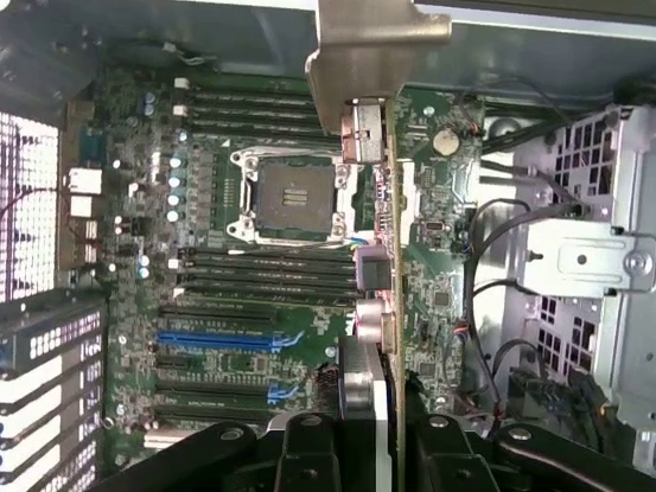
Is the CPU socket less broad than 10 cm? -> Yep
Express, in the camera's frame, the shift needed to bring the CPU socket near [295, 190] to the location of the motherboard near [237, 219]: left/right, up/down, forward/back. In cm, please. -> left 4.5, down 2.3 and forward 0.2
